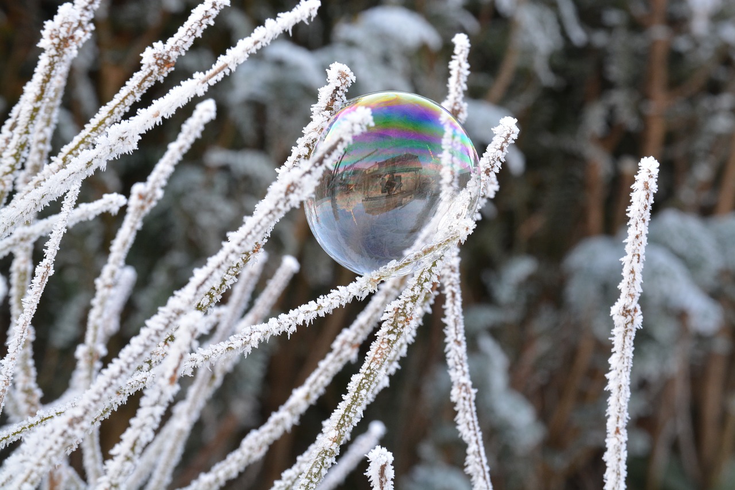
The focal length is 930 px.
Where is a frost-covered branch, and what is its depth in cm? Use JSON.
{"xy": [115, 267], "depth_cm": 32.9}
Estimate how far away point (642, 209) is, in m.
0.297
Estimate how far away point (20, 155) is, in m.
0.328
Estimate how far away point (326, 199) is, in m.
0.350
